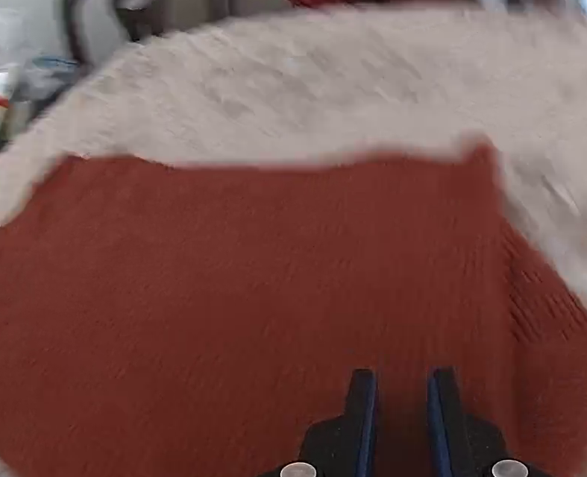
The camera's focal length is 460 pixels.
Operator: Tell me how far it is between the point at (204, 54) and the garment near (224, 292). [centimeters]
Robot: About 41.0 centimeters.
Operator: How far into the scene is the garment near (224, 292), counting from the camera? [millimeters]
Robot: About 181 millimeters.
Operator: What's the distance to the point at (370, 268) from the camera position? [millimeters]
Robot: About 174 millimeters.
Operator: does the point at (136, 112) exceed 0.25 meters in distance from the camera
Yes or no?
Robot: Yes.
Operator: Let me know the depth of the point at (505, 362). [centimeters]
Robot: About 12.7 centimeters.
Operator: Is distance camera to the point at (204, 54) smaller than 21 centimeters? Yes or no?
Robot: No.
